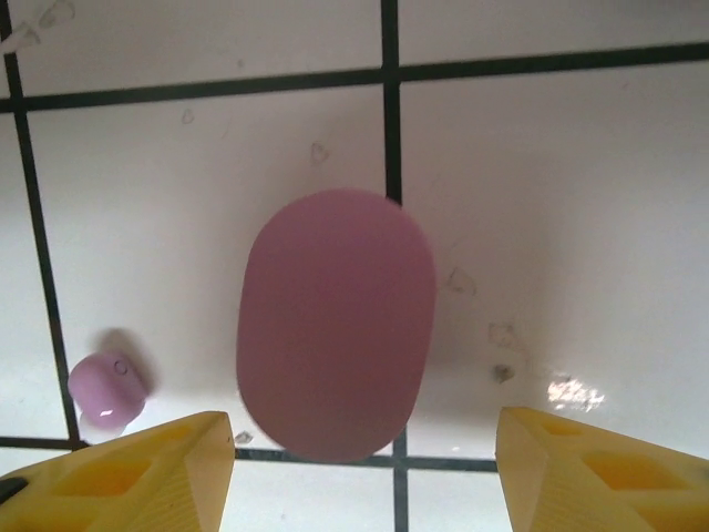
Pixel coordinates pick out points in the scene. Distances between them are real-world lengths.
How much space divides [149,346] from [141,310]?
0.010 meters

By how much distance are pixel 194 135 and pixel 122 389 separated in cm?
7.2

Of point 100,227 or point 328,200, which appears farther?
point 100,227

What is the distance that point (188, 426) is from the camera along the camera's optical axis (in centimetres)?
8.1

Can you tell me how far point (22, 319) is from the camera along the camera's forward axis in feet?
0.420

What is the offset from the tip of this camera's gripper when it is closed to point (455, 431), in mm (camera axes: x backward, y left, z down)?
(-22, -25, 8)

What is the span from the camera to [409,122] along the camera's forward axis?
0.103 meters

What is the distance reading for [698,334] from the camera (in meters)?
0.103

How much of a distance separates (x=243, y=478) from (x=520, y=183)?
11.1cm

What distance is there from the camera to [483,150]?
10.2cm

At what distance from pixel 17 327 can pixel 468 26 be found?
0.148m

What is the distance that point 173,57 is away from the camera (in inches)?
4.25

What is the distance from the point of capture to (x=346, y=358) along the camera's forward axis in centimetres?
9.1

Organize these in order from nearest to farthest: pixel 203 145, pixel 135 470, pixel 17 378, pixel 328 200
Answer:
pixel 135 470 < pixel 328 200 < pixel 203 145 < pixel 17 378

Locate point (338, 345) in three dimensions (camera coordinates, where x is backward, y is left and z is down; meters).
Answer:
(-0.091, 0.003, 0.015)

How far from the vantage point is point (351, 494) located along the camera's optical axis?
124mm

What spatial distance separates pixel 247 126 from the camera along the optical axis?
10.9 cm

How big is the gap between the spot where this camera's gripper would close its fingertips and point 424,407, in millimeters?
28

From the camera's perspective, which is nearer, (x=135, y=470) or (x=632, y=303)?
(x=135, y=470)

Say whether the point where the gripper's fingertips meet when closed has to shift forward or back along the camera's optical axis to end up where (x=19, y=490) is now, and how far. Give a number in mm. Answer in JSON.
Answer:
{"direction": "back", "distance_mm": 32}

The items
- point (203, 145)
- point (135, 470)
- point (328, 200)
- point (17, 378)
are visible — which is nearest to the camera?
point (135, 470)

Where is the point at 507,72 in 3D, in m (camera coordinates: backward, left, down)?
(-0.098, -0.035, -0.045)

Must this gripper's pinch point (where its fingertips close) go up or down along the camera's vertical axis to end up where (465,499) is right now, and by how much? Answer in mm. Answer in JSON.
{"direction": "down", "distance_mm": 28}

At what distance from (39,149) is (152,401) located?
77 millimetres

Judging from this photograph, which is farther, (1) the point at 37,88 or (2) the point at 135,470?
(1) the point at 37,88

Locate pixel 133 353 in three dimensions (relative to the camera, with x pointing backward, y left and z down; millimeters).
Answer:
(-125, 63, 24)

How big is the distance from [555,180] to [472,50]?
3.5 centimetres
